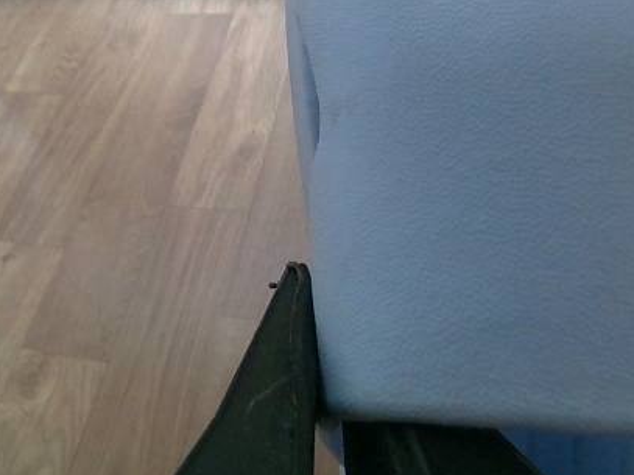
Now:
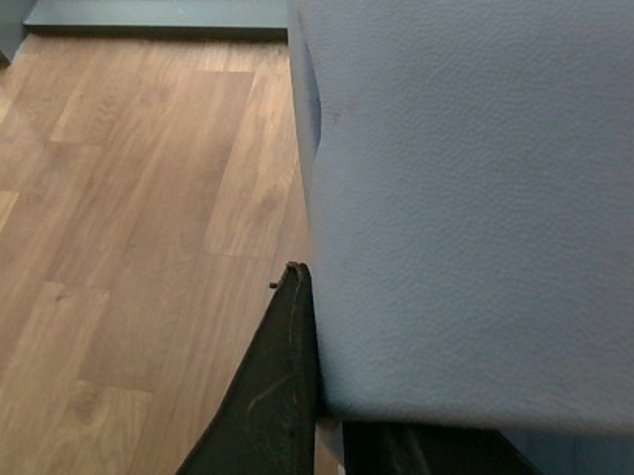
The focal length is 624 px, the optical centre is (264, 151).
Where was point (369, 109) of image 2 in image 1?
moved
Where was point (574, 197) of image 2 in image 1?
moved
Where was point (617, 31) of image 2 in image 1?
moved
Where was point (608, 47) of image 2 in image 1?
moved
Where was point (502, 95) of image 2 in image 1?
moved
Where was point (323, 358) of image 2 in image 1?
on the gripper
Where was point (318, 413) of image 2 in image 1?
on the gripper
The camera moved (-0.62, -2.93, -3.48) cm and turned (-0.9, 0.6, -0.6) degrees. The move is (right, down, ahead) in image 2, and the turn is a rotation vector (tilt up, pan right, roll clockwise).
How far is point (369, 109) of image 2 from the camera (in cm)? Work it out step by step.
Same point in image 1: it moved, so can't triangulate
Estimated depth ≈ 7.2 cm
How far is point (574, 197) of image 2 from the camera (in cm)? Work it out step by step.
Same point in image 1: it moved, so can't triangulate
Estimated depth ≈ 6.5 cm
